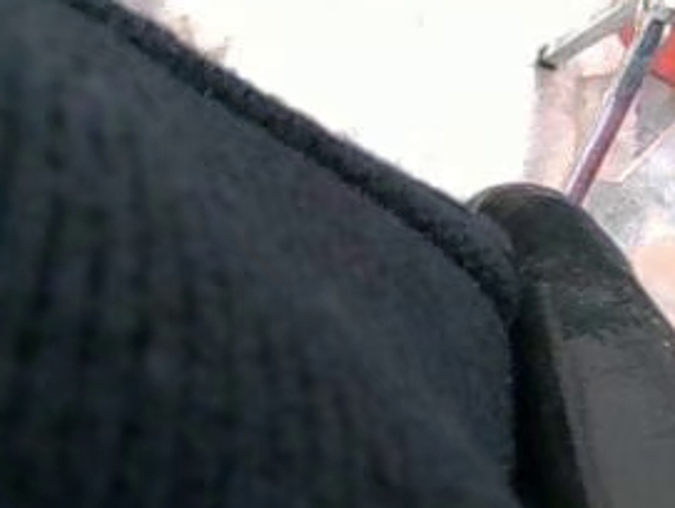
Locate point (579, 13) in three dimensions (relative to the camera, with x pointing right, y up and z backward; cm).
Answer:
(29.4, 29.1, -120.4)

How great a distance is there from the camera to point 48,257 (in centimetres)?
5.6

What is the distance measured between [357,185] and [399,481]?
0.02 m

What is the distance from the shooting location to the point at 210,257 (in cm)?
6.6

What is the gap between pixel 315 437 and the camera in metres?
0.07

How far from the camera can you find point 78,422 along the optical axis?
0.06 metres

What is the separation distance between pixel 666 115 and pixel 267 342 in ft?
3.86

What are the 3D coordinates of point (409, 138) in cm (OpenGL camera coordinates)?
(7.6, 11.9, -103.0)

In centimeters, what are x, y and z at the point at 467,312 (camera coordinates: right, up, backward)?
(1.0, -0.4, -7.4)

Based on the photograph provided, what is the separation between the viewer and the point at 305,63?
104.3 cm

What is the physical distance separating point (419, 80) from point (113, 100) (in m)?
1.03

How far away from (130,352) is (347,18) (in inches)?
41.87

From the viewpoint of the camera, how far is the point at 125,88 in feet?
0.23

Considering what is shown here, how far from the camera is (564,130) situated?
1.10 metres

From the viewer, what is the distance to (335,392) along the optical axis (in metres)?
0.07

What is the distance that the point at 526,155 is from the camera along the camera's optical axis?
106.5cm
